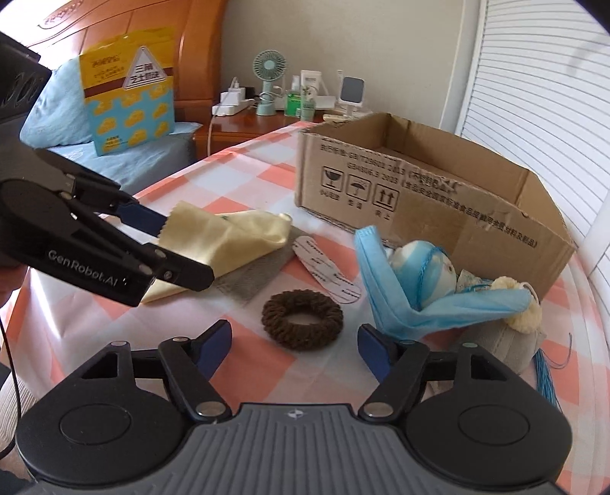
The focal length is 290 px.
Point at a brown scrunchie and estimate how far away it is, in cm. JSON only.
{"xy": [293, 336], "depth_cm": 15.5}
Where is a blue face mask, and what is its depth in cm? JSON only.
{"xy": [395, 316], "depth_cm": 12.3}
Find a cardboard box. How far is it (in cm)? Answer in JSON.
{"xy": [405, 178], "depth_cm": 19.5}
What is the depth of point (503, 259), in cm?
17.6
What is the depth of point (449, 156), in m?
0.364
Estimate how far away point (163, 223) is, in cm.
19.3
